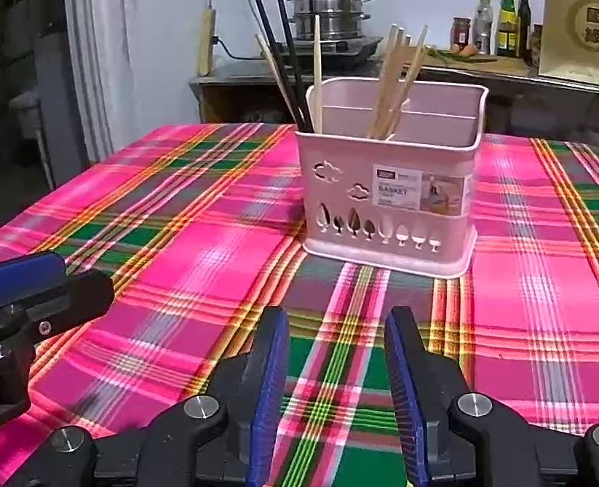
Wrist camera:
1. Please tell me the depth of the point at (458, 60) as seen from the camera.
around 1.143 metres
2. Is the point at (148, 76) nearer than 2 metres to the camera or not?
yes
